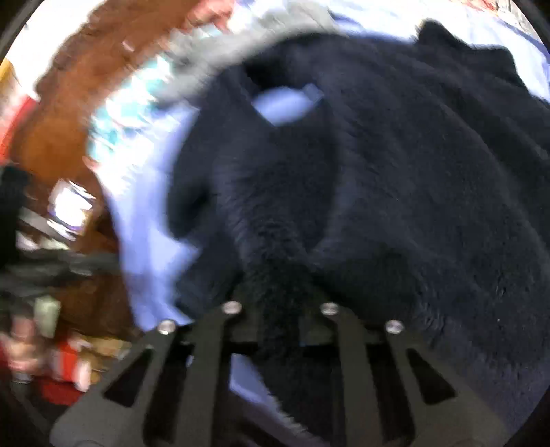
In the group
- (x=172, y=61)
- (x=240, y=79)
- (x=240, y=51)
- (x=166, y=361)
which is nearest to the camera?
(x=166, y=361)

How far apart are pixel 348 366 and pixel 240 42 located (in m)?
0.624

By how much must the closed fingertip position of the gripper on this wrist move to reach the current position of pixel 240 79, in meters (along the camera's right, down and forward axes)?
(-0.053, -0.231, 0.120)

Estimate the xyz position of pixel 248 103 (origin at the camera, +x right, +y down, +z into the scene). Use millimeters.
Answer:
(-36, -141, 233)

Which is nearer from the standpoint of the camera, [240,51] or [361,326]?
[361,326]

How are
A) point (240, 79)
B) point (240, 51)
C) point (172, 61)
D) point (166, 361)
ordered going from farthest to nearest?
1. point (172, 61)
2. point (240, 51)
3. point (240, 79)
4. point (166, 361)

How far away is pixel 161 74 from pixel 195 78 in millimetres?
135

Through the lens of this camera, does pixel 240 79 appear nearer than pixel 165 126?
Yes

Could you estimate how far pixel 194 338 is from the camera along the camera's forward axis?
6.4 cm

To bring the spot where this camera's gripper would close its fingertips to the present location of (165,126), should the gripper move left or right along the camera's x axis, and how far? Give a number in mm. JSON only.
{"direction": "left", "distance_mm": 283}

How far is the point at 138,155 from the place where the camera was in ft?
1.361

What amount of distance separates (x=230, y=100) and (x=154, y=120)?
0.377 meters

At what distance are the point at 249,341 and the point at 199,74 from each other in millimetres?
587

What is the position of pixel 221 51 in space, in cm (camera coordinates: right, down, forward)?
(-14.5, -43.0, 41.0)

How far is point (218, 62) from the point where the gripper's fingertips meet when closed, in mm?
515

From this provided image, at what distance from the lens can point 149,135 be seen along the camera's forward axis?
17.76 inches

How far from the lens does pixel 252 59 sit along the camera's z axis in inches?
9.82

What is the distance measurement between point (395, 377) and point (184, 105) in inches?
22.59

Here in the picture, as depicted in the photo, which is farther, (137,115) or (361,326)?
(137,115)

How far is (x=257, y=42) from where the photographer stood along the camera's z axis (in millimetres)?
379

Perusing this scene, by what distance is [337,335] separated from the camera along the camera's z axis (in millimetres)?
66

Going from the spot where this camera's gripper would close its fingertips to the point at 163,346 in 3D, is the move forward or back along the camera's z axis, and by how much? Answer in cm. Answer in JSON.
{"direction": "back", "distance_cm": 7.4}

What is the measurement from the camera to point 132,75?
485mm

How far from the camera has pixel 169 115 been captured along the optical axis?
0.459 metres

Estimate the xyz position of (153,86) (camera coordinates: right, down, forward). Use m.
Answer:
(-0.348, -0.367, 0.433)

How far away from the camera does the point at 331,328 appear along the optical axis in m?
0.072
